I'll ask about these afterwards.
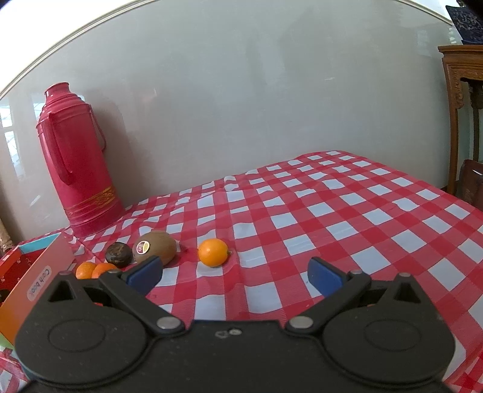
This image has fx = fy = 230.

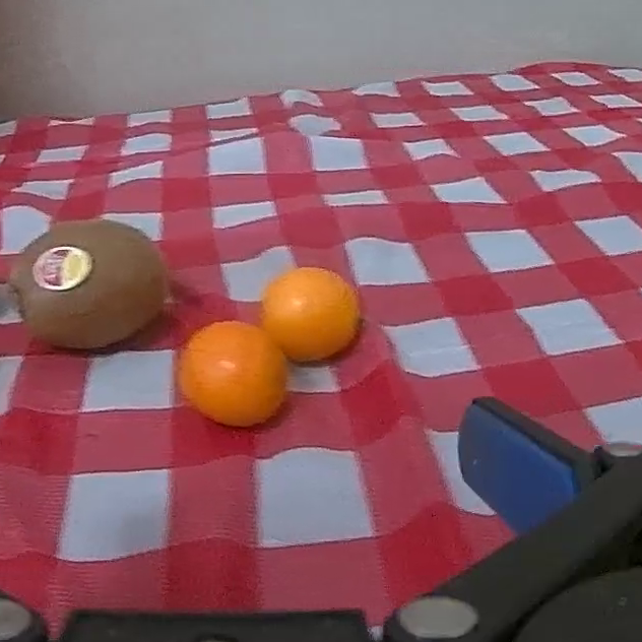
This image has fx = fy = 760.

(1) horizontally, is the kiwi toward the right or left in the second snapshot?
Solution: left
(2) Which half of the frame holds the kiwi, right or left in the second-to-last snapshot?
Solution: left
